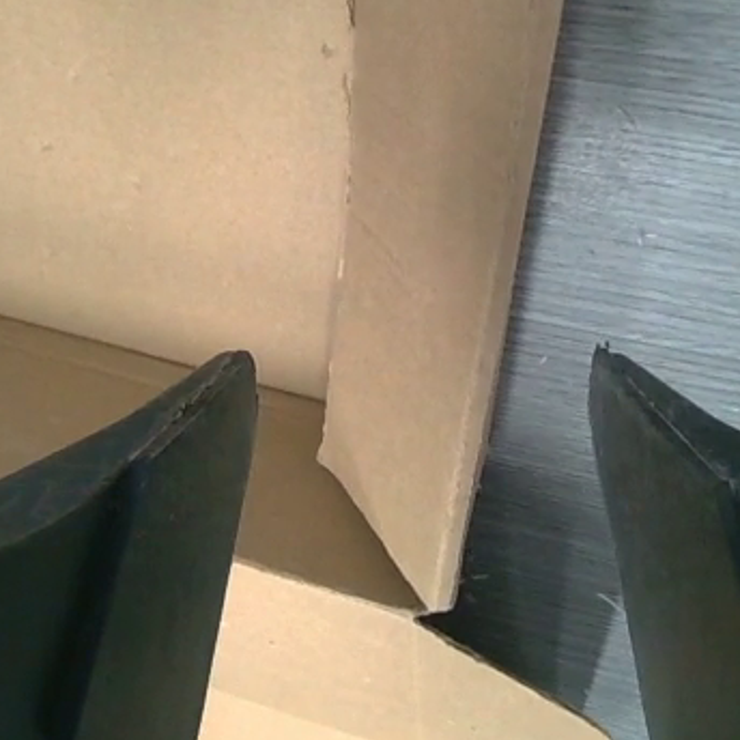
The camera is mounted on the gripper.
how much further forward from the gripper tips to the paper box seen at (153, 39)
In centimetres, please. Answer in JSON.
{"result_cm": 10.2}
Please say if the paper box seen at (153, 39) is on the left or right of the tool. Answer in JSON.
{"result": "left"}
